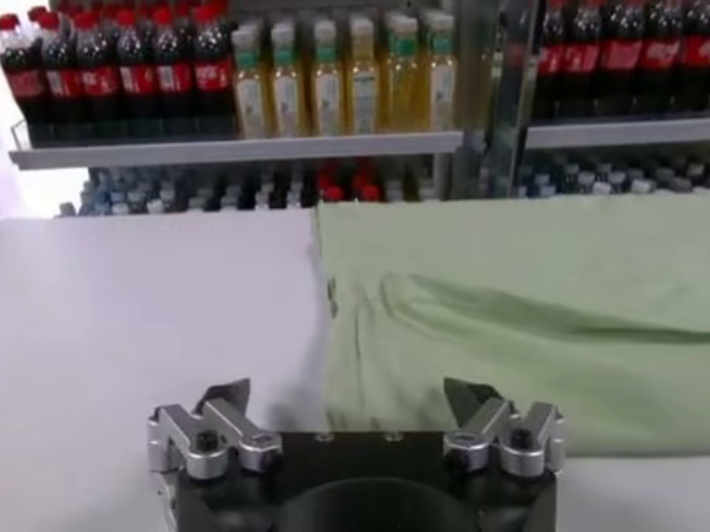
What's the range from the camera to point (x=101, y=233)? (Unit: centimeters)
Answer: 40.2 cm, roughly.
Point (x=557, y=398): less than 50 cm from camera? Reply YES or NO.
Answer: YES
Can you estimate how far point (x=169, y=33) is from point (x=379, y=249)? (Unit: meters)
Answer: ~0.717 m
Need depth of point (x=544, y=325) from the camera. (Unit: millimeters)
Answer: Roughly 289 mm from the viewpoint.
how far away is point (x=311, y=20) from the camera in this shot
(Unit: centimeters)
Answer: The camera is 96.4 cm from point (x=311, y=20).
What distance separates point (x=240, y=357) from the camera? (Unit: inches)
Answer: About 10.5 in.
